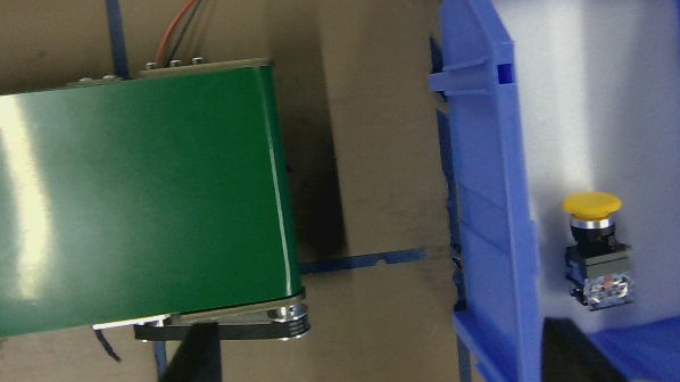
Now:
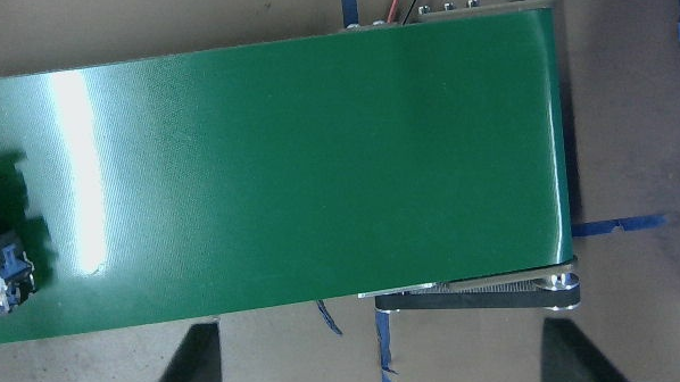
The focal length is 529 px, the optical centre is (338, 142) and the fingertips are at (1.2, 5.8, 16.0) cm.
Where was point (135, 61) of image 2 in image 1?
out of view
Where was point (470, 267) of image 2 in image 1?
[197, 301]
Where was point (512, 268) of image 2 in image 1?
[240, 301]
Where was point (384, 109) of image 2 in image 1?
[108, 156]
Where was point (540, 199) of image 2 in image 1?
[265, 237]
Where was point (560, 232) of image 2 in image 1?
[287, 267]
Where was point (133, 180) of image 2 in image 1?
out of view
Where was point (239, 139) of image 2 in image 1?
out of view
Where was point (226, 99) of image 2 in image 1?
out of view
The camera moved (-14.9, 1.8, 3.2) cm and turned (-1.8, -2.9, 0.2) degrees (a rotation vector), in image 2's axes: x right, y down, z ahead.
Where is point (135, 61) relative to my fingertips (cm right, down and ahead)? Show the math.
In image 1: out of view, so can't triangulate
Estimated depth ≈ 28.8 cm
Right of the camera = (x - centre x) × depth / focal length = (135 - 338) × 28.8 / 529 = -11.1 cm
Down from the camera = (y - centre y) × depth / focal length = (61 - 142) × 28.8 / 529 = -4.4 cm
From the fingertips = (right, down, depth) - fingertips = (-11.1, -4.4, 28.8) - (1.2, 5.8, 16.0) = (-12.3, -10.2, 12.8) cm
Is that point where the fingertips would close? no
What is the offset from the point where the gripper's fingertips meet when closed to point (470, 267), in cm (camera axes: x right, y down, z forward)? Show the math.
In image 1: (197, 301)
Lens distortion: small
Without the rotation = (197, 301) rotated by (1.8, 2.9, -0.2) degrees = (227, 282)
Parallax in x = 227 - 470 = -243 px
Pixels from centre = 227 - 338 = -111 px
Depth = (focal length × move right - pixels from centre × move ahead) / parallax = (529 × (-14.9) - (-111) × 3.2) / (-243) = (-7882.1 - (-355.2)) / (-243) = -7526.9 / (-243) = 31.0 cm
Right of the camera = (x - centre x) × depth / focal length = (470 - 338) × 31.0 / 529 = 7.7 cm
Down from the camera = (y - centre y) × depth / focal length = (267 - 142) × 31.0 / 529 = 7.3 cm
From the fingertips = (right, down, depth) - fingertips = (7.7, 7.3, 31.0) - (1.2, 5.8, 16.0) = (6.5, 1.5, 15.0) cm
Is that point where the fingertips would close? no
